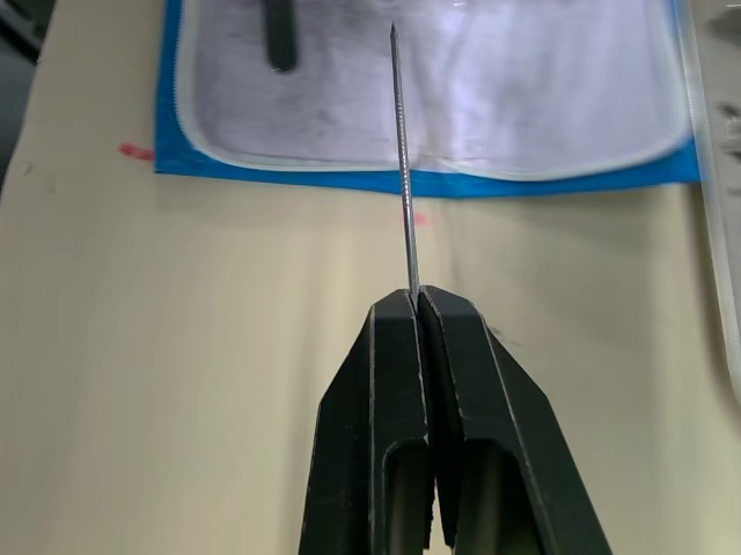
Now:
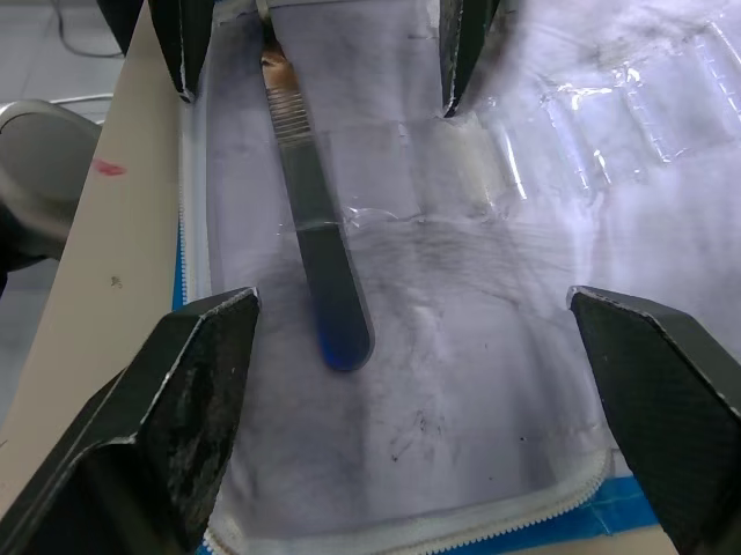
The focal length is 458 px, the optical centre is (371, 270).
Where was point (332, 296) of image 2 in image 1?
[280, 37]
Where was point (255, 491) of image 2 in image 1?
[216, 138]
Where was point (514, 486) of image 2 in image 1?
[367, 170]
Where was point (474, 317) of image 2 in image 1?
[368, 74]
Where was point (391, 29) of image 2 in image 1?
out of view
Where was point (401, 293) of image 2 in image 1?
[325, 47]
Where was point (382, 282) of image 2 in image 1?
[315, 37]
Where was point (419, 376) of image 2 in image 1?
[327, 99]
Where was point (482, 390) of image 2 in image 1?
[362, 117]
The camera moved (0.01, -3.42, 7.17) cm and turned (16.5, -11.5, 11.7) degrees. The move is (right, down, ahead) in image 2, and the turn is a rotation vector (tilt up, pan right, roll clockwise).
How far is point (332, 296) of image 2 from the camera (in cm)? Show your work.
In image 1: (280, 37)
Lens distortion: small
With the camera's turn undone = (280, 37) rotated by (-16.5, 11.5, -11.7) degrees = (349, 200)
Parallax in y = 200 - 296 = -96 px
Pixels from centre = 200 - 270 = -70 px
Depth = (focal length * move down - pixels from centre * move ahead) / parallax = (458 * (-3.42) - (-70) * 7.17) / (-96) = (-1566.36 - (-501.9)) / (-96) = -1064.46 / (-96) = 11.1 cm
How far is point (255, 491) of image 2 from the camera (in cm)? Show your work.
In image 1: (216, 138)
Lens distortion: small
With the camera's turn undone = (216, 138) rotated by (-16.5, 11.5, -11.7) degrees = (308, 298)
Parallax in y = 298 - 491 = -193 px
Pixels from centre = 298 - 270 = 28 px
Depth = (focal length * move down - pixels from centre * move ahead) / parallax = (458 * (-3.42) - 28 * 7.17) / (-193) = (-1566.36 - 200.76) / (-193) = -1767.12 / (-193) = 9.2 cm
